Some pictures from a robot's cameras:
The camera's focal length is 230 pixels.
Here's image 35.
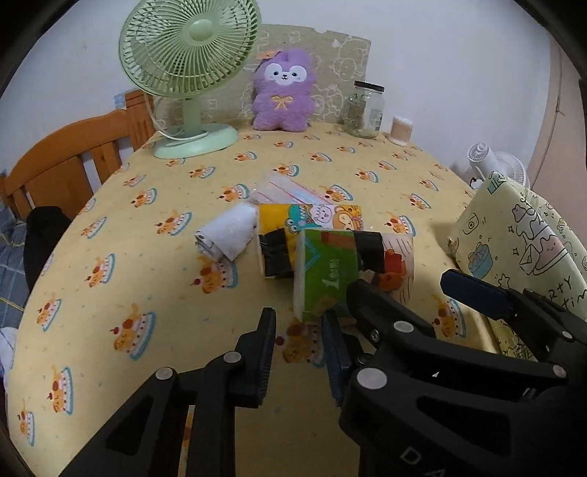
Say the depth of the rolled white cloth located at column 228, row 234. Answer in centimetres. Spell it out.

Seventeen centimetres

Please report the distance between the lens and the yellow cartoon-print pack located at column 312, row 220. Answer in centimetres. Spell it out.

Fifteen centimetres

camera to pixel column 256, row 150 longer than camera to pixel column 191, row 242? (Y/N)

Y

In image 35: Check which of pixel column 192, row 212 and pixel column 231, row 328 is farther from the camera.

Pixel column 192, row 212

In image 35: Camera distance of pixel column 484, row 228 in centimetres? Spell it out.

Fifteen centimetres

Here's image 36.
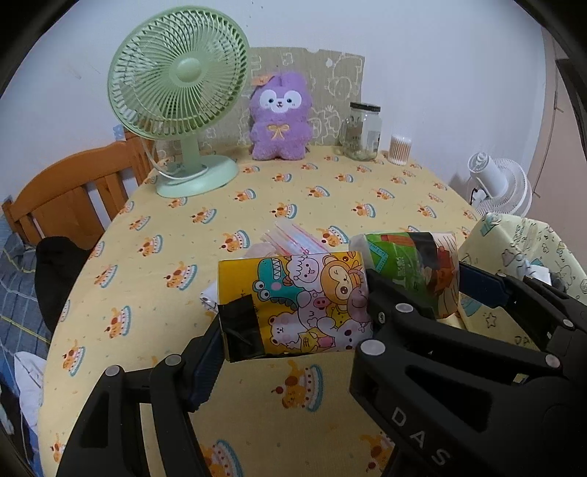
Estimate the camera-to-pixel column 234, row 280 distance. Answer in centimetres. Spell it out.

Eleven centimetres

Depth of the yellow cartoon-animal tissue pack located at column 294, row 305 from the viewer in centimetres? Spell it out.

Ten centimetres

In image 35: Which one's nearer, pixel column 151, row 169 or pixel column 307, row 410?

Pixel column 307, row 410

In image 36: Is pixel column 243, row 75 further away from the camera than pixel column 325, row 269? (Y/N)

Y

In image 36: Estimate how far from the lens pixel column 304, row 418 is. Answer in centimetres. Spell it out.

Thirteen centimetres

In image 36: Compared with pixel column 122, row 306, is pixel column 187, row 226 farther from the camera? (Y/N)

Y

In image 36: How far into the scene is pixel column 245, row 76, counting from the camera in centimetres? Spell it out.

Twenty-seven centimetres

